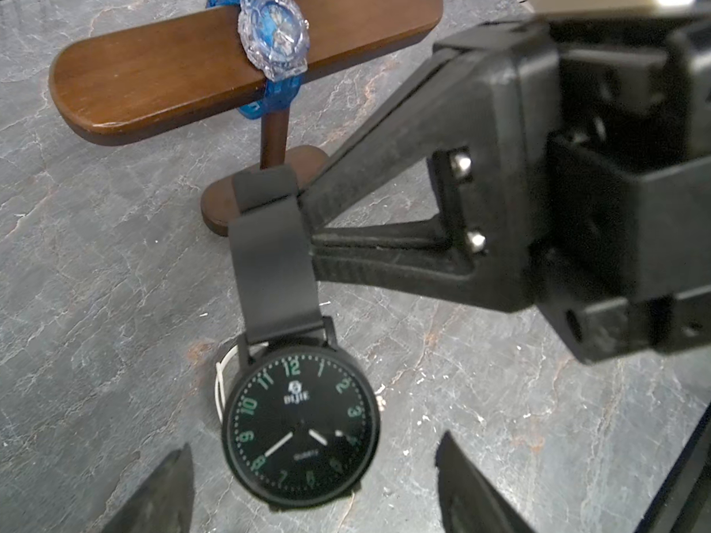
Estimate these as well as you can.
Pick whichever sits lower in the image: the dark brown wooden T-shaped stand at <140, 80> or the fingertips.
In the image, the fingertips appear lower than the dark brown wooden T-shaped stand at <140, 80>.
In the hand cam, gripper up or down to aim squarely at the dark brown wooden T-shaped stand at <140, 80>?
In my own camera frame, to point at the dark brown wooden T-shaped stand at <140, 80> I have to go up.
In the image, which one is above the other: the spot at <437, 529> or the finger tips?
The finger tips appear above the spot at <437, 529> in the image.
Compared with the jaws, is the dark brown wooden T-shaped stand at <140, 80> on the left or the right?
To grasp the dark brown wooden T-shaped stand at <140, 80>, the jaws have to slide left.
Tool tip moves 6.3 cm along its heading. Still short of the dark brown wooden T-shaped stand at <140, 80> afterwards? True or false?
true
